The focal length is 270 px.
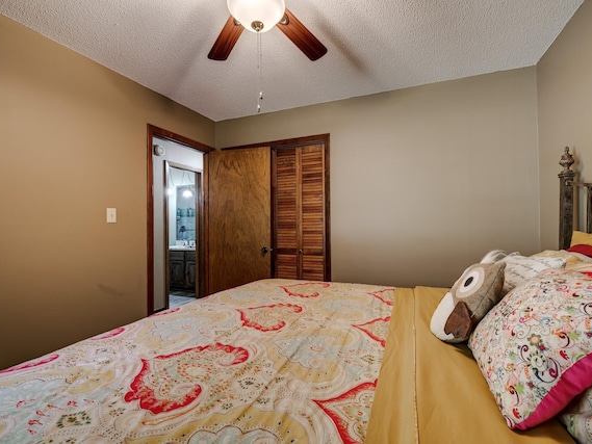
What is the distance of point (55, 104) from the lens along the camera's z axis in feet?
6.72

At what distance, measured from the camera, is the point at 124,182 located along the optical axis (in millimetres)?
2490

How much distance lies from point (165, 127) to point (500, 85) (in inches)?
128

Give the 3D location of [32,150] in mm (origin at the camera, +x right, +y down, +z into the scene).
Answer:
(-1808, -494, 1934)

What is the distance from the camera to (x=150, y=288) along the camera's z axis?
2.66 meters

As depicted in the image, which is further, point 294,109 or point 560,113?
point 294,109

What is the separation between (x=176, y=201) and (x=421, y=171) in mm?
4680

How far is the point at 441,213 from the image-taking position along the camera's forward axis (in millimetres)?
2502

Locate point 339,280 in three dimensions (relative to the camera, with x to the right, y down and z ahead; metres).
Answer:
(0.49, 0.64, 2.94)

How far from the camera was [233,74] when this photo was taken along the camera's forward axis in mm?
2431

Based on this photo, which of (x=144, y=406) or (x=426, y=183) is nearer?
(x=144, y=406)

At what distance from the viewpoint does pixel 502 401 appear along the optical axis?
1.94 ft

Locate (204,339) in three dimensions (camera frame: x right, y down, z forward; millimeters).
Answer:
(-364, 471, 1093)

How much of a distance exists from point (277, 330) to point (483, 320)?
78 cm

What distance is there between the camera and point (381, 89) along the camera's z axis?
2691 millimetres

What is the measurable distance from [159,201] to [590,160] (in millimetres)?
4208

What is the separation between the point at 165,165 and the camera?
3.81 metres

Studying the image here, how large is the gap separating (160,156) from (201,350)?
11.2ft

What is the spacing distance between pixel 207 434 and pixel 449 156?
2.73 m

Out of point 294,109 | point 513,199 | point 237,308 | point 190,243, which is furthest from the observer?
point 190,243

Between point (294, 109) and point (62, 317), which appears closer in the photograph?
point (62, 317)

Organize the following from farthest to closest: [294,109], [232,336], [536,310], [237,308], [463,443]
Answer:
[294,109] > [237,308] > [232,336] > [536,310] > [463,443]

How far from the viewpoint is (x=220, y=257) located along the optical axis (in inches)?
135
